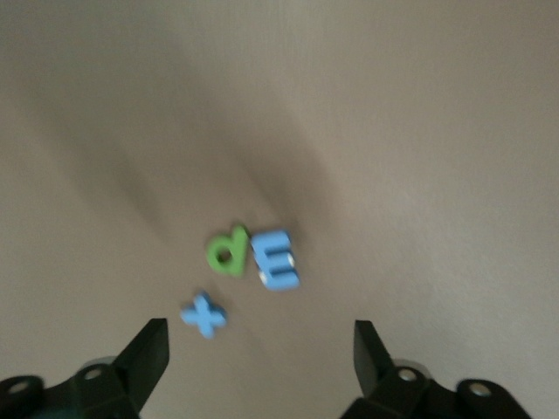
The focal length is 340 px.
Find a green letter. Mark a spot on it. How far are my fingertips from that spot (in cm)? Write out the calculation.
Where the fingertips would meet: at (261, 341), depth ≈ 16.4 cm
Green letter: at (225, 253), depth ≈ 22.7 cm
Ahead = object depth - fingertip depth = 22.7 - 16.4 = 6.3 cm
Right of the fingertips ≈ -2.7 cm
Down from the fingertips ≈ -3.5 cm
Total distance = sqrt(ahead^2 + right^2 + down^2) = sqrt(6.3^2 + (-2.7)^2 + (-3.5)^2) = 7.7 cm
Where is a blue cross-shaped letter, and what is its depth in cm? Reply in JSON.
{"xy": [204, 314], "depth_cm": 23.2}
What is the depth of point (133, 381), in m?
0.117
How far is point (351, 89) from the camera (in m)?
0.196
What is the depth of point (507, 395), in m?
0.096
